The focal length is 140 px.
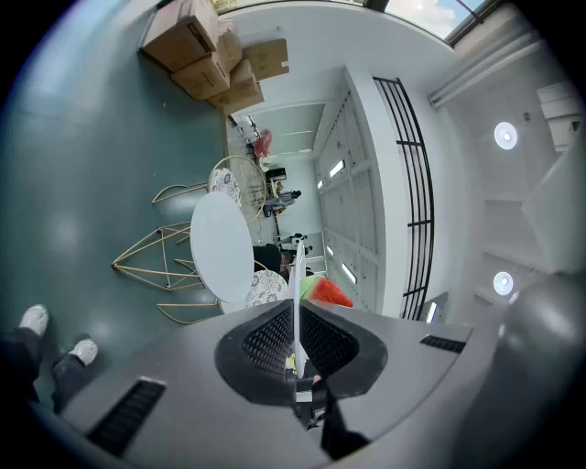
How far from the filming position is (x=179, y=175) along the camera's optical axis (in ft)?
3.327

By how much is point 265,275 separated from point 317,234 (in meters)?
6.095

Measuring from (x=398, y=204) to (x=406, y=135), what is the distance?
1382mm

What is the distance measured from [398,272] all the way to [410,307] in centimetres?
139.2

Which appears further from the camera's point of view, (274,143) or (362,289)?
(274,143)

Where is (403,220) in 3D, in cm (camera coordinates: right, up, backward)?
(177.7, 20.7, -191.1)

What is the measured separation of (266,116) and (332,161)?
2.566 metres

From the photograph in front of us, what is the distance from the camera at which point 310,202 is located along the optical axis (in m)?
6.640

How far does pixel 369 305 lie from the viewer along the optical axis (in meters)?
3.327

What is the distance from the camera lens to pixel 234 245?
2.139ft

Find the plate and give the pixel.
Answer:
(298, 280)

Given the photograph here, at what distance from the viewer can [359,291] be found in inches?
155.23

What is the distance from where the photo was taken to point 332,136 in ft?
12.682

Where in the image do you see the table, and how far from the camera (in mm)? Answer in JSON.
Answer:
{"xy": [220, 243], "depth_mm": 521}

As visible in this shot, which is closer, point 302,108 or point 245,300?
point 245,300

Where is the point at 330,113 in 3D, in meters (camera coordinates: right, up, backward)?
(0.965, 3.238, -2.977)

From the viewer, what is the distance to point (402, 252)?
78.81 inches

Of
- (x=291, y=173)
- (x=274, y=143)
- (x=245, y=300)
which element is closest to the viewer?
(x=245, y=300)

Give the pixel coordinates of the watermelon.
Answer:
(323,291)

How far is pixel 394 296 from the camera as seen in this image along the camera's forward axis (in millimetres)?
2145
